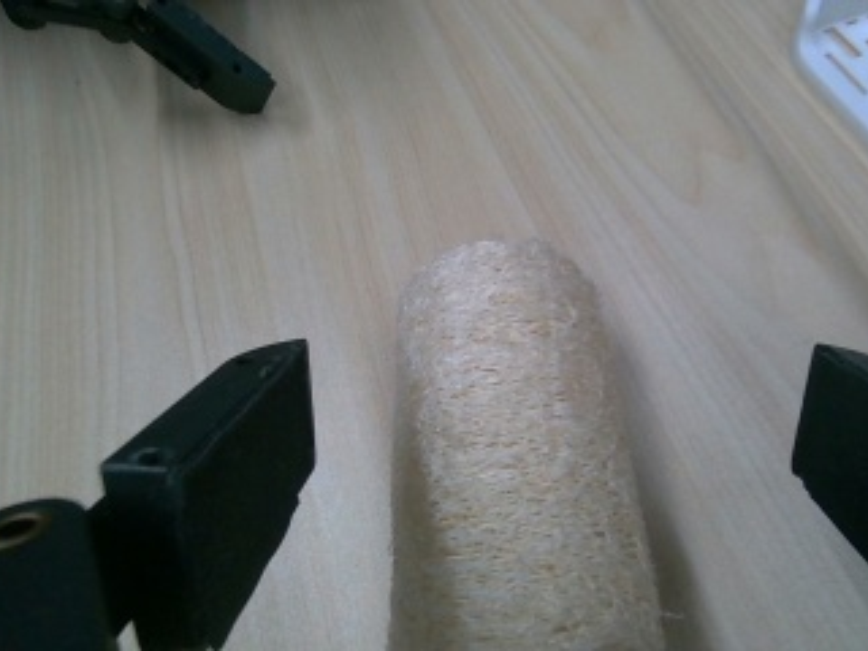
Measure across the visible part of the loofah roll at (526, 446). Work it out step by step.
Actual span ≈ 4.3 cm
Edge pixels: (397, 446), (625, 446)
Span in the image = 625 − 397 = 228 px
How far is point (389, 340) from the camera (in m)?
0.166
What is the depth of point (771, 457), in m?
0.143
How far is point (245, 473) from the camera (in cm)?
7.0
